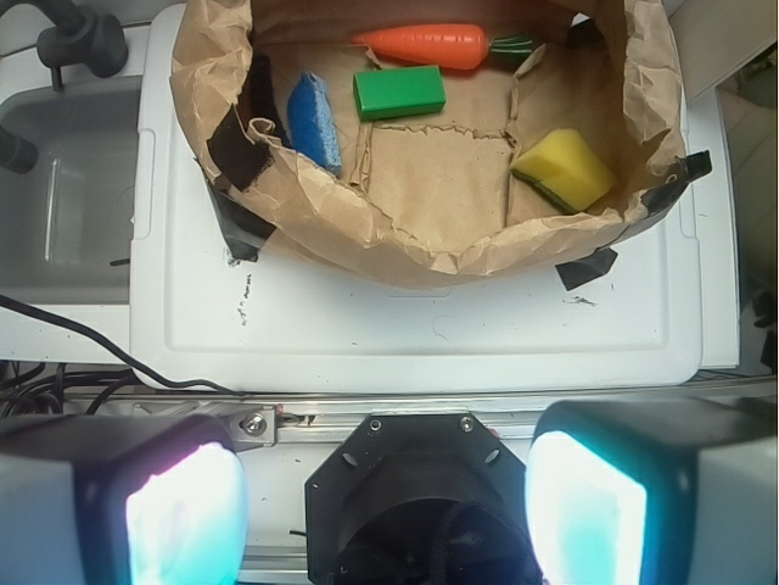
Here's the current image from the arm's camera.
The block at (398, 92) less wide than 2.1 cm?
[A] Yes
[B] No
B
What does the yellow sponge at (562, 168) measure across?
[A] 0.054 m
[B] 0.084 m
A
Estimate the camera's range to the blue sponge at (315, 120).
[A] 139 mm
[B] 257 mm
B
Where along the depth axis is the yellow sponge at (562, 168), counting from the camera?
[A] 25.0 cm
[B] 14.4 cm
A
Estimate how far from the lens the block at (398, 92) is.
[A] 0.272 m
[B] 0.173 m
A
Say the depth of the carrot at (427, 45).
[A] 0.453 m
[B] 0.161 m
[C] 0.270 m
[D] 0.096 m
C
